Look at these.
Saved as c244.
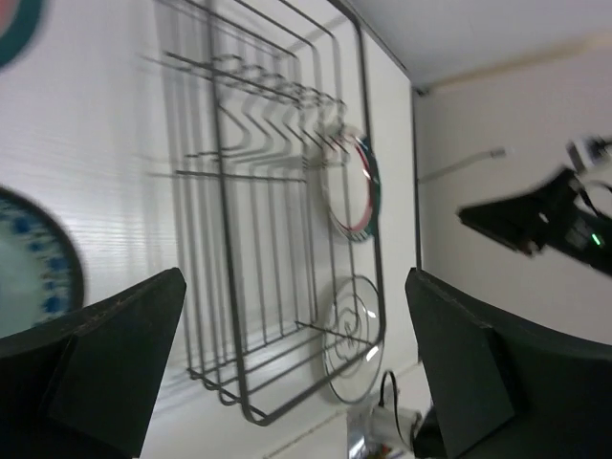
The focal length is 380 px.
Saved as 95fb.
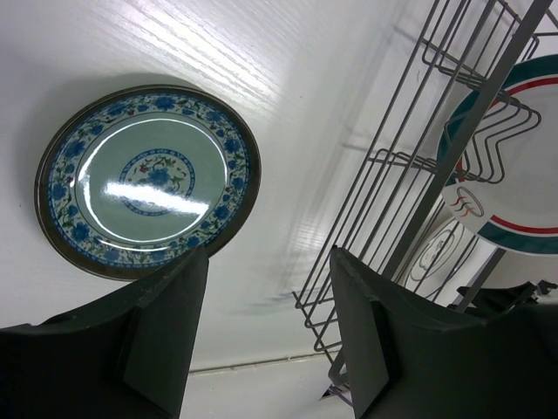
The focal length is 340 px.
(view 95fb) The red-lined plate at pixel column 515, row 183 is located 32.7cm from the end effector's fingertips.
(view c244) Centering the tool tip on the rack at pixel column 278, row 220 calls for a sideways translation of 3.1cm left.
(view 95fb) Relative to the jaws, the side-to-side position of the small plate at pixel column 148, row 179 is 8.7cm left.
